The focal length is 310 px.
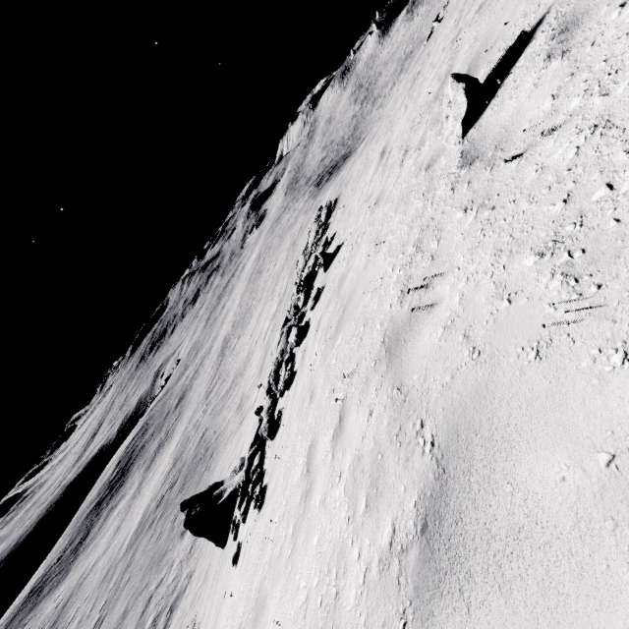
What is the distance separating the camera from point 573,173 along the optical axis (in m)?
1.89

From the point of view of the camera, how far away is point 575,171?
188 centimetres

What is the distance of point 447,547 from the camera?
5.23 ft

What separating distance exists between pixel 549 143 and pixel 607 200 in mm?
909

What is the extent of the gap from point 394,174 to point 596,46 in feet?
15.7

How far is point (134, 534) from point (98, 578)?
679 centimetres

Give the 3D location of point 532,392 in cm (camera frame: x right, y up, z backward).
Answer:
(106, -38, -152)

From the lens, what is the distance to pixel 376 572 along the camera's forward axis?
2.02m

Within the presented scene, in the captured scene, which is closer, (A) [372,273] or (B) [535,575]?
(B) [535,575]

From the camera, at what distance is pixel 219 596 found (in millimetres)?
8922

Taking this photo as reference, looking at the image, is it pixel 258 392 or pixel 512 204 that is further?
pixel 258 392

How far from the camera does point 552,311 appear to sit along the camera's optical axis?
1.62m

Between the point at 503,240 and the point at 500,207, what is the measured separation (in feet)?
1.26

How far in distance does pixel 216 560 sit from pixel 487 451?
49.5ft

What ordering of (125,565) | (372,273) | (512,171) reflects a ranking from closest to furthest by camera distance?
(512,171), (372,273), (125,565)

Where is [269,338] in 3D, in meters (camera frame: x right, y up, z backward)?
(-3.67, -1.98, -25.81)

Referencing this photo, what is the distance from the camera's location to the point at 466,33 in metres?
6.43

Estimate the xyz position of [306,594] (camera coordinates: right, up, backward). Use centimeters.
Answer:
(-8, -265, -298)

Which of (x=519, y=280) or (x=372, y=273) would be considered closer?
(x=519, y=280)

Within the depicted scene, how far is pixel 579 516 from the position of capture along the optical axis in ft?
3.72

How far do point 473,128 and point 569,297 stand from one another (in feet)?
10.1

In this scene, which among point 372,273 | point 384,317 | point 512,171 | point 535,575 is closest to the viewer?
point 535,575

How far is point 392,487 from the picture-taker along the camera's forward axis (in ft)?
7.30
